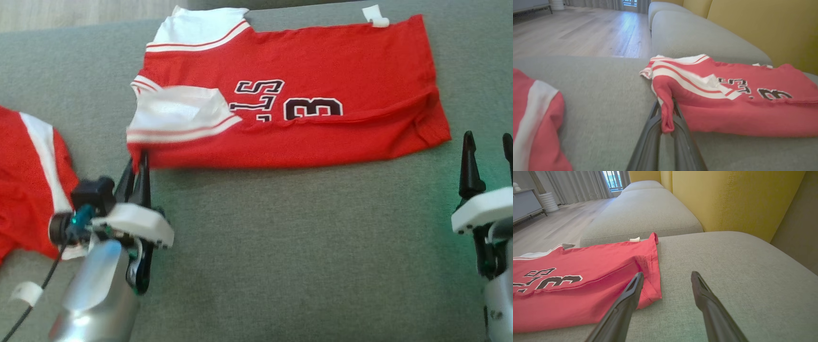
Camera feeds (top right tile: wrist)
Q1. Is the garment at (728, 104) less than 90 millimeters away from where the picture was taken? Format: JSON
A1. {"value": false}

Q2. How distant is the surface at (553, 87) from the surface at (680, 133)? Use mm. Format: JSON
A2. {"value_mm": 210}

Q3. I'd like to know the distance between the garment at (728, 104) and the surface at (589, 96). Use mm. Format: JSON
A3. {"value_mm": 189}

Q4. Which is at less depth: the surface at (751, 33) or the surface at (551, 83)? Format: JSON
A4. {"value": "surface at (551, 83)"}

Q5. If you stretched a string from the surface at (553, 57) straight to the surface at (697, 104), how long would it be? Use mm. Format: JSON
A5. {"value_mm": 340}

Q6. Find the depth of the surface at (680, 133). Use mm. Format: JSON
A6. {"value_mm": 69}

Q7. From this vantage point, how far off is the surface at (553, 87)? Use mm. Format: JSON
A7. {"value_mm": 175}

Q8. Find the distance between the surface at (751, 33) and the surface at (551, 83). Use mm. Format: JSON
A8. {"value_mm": 999}

